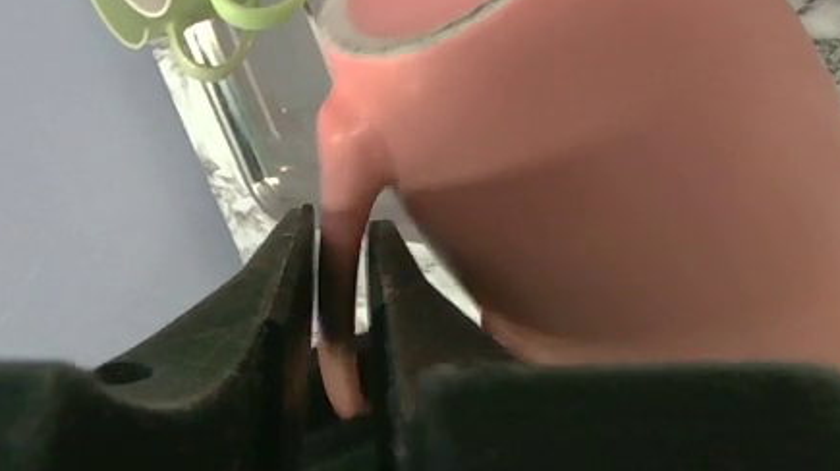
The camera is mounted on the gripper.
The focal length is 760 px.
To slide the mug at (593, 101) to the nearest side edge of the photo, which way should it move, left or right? right
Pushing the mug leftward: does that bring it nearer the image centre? yes
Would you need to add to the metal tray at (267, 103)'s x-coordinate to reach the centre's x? yes
